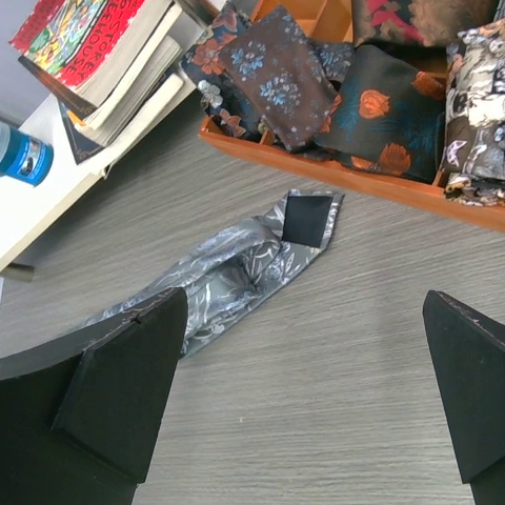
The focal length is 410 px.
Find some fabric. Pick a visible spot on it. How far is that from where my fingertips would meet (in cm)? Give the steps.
Where the fingertips would meet: pixel (303, 301), depth ≈ 14.9 cm
Fabric: pixel (385, 123), depth ≈ 26.7 cm
Forward = object depth - fingertip depth = 26.7 - 14.9 = 11.8 cm
Right of the fingertips ≈ 5.1 cm
Down from the fingertips ≈ -10.1 cm
Straight-line distance = sqrt(forward^2 + right^2 + down^2) = sqrt(11.8^2 + 5.1^2 + (-10.1)^2) = 16.3 cm
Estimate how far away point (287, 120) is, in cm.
32.4
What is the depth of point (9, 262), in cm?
54.7
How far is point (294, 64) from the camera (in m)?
0.316
